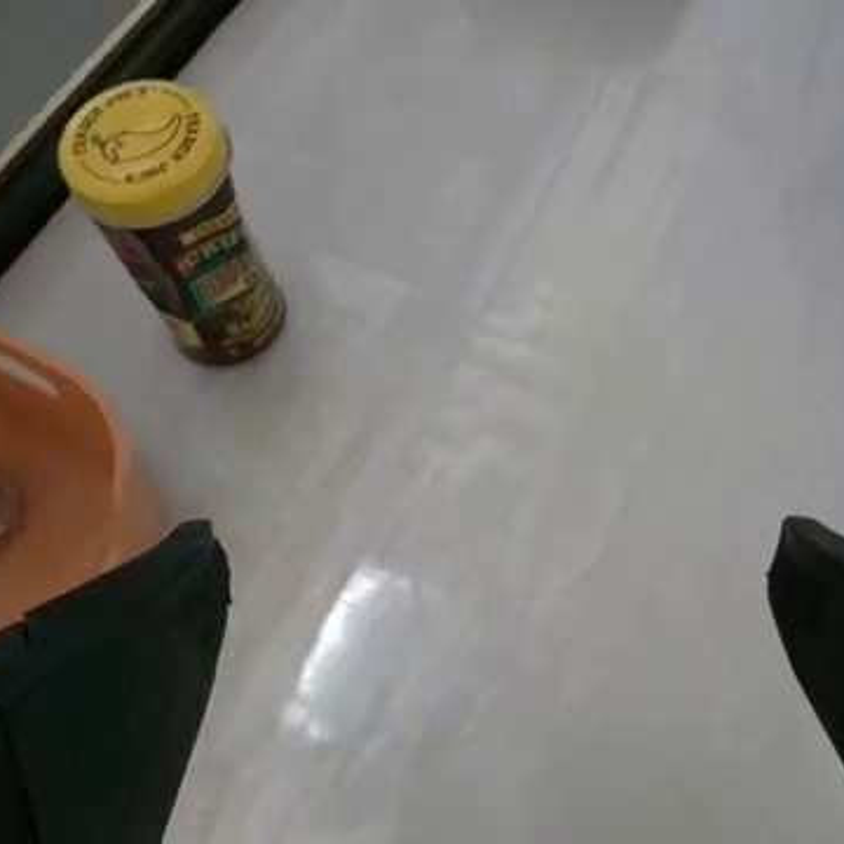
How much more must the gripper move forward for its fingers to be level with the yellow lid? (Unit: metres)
About 0.144 m
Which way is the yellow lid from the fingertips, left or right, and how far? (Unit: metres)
Left 0.096 m
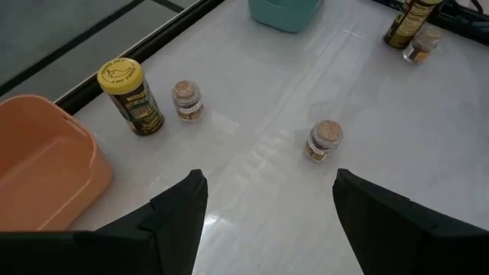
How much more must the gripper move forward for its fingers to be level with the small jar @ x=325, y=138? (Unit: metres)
About 0.198 m
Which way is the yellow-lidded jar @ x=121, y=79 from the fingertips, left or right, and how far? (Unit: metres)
Left 0.154 m
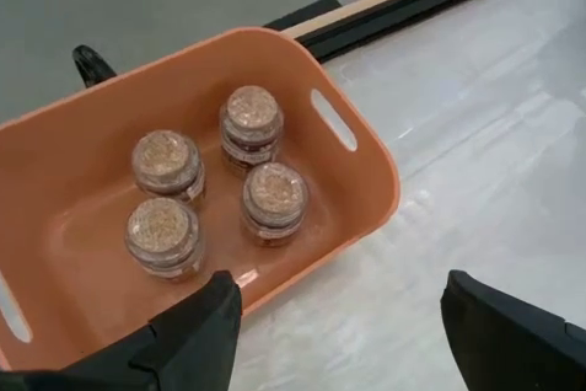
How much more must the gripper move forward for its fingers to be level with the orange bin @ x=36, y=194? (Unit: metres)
About 0.129 m
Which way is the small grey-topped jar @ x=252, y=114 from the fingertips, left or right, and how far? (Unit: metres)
Left 0.042 m
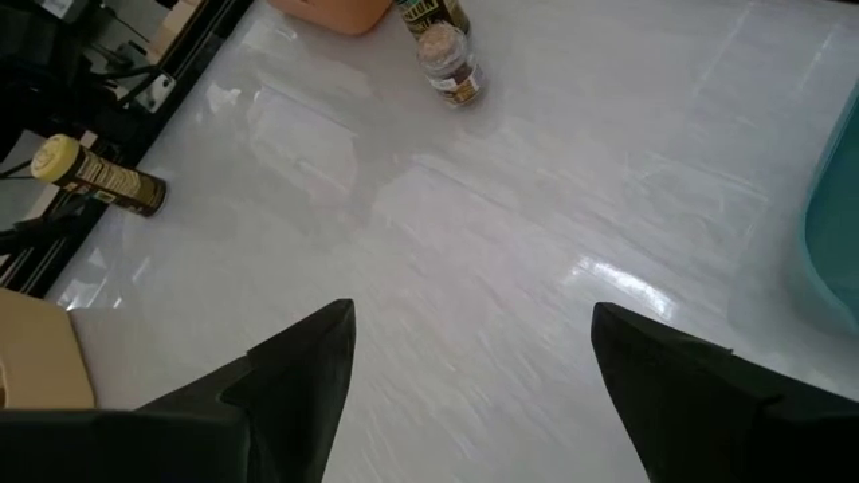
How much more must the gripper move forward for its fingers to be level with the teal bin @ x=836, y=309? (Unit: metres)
About 0.052 m
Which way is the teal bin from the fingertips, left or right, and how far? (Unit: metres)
Right 0.146 m
